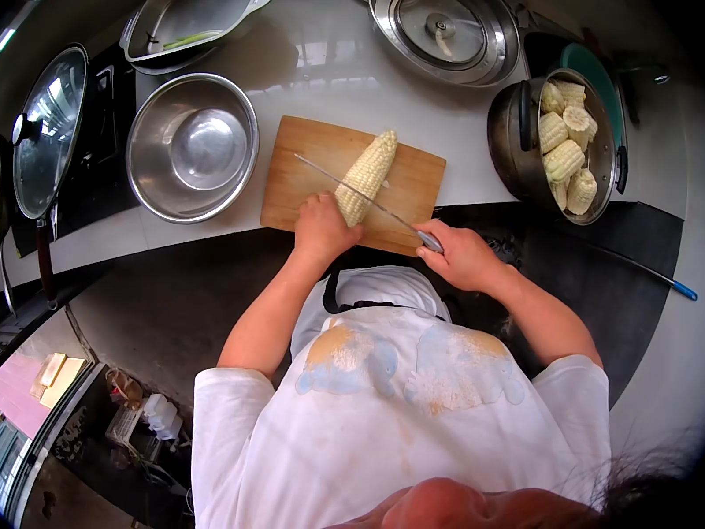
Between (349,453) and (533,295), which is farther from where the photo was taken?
(533,295)

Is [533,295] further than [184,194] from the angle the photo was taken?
No

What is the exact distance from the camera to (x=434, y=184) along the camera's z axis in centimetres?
47.2

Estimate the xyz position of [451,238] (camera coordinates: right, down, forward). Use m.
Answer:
(0.124, -0.032, 0.322)

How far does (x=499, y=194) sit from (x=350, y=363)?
1.574 ft

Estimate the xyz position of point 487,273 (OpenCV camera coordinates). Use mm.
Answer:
(170, 11, 308)

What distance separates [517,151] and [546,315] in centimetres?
29.2

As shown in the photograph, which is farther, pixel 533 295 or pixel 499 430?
pixel 533 295

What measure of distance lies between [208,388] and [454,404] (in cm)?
27.2

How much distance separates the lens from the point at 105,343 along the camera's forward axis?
1426mm

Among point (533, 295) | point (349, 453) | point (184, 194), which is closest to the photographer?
point (349, 453)

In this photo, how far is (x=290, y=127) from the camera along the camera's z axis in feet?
1.293

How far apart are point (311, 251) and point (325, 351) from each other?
14.7 centimetres

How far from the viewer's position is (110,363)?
4.732 ft

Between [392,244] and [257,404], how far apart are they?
14.21 inches

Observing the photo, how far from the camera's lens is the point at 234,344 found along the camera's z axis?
0.324 m

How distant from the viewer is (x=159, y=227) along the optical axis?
0.454m

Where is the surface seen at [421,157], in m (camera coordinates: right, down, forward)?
(0.127, -0.194, 0.452)

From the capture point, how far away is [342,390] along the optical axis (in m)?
0.215

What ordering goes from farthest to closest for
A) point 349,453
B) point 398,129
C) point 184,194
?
point 398,129, point 184,194, point 349,453

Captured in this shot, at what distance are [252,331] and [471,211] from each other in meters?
1.307

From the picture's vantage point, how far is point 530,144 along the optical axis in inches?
11.96

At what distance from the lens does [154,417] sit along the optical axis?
1328 millimetres
